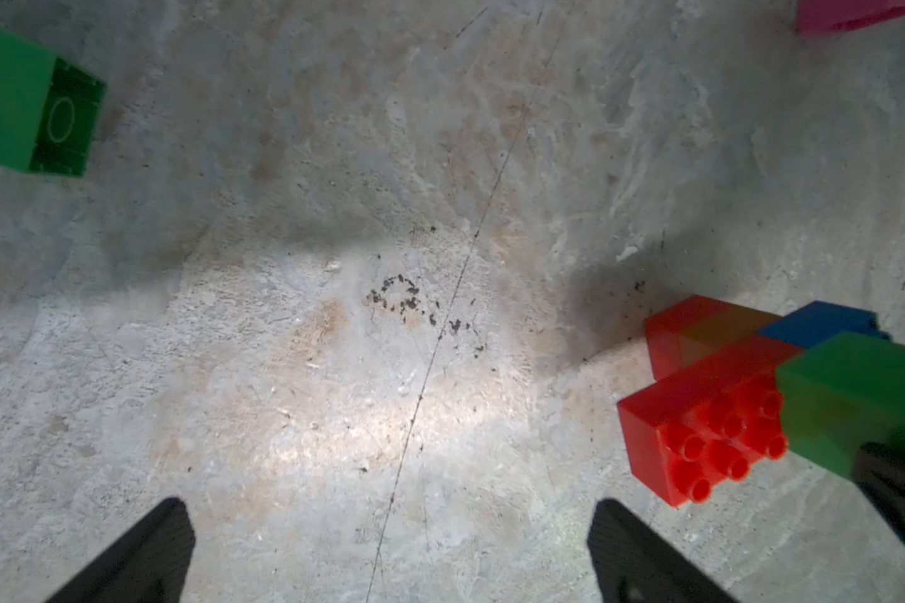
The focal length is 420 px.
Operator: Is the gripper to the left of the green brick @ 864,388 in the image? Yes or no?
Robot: yes
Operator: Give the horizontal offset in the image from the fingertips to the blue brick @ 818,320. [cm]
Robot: right: 16.2cm
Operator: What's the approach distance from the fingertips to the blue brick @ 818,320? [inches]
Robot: about 2.8in
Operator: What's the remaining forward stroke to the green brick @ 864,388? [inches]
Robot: about 1.4in
